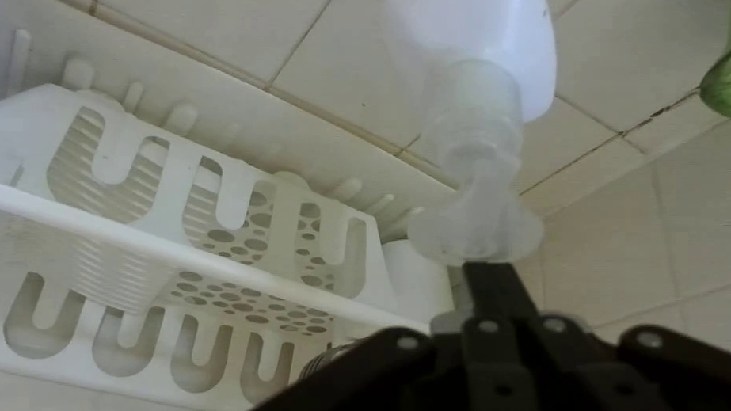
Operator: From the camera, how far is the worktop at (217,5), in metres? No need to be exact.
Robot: roughly 0.34 m
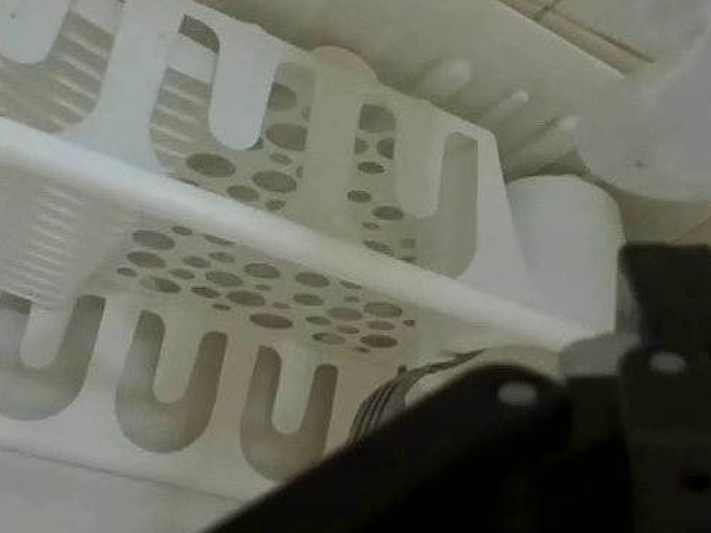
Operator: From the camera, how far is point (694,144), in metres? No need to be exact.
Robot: roughly 0.16 m
